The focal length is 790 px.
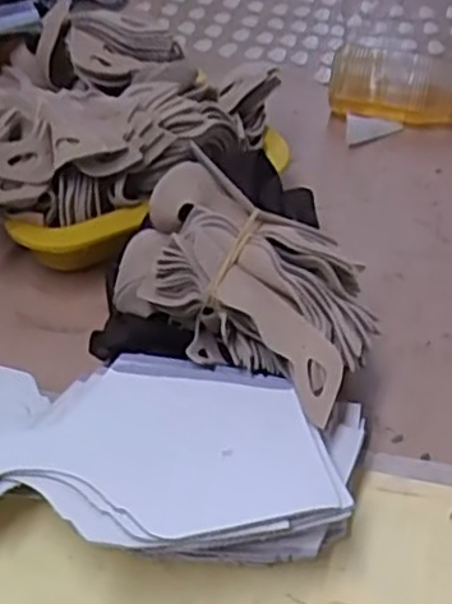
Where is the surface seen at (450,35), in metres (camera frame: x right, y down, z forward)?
(0.223, -0.263, 0.810)

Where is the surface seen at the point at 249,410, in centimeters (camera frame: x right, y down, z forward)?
(1.1, 5.2, 37.2)

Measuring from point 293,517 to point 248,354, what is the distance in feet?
0.308

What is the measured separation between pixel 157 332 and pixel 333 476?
0.452 ft

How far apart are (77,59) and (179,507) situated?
0.326 meters

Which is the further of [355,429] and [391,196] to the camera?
[391,196]

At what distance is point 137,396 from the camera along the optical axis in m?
0.377

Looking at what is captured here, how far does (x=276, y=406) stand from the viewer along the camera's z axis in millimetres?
373

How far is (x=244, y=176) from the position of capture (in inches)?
18.94

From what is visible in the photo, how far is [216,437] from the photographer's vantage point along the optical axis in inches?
14.25

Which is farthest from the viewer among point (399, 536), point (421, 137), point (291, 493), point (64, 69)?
point (421, 137)

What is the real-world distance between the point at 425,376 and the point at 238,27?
49.2 cm

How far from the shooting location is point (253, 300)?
15.23 inches

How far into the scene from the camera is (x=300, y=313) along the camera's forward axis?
1.264 feet

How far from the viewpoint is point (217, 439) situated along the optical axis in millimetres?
361

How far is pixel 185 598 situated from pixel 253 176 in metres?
0.251

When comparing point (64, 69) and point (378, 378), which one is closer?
point (378, 378)

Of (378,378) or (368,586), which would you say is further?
(378,378)

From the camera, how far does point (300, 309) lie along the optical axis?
0.386 meters

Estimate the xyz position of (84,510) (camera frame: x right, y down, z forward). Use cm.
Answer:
(-6.1, 9.1, 33.7)

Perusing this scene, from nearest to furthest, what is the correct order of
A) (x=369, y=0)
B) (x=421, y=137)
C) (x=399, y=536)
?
(x=399, y=536), (x=421, y=137), (x=369, y=0)

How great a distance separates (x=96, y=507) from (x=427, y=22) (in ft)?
2.182

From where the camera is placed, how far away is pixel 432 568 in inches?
14.15
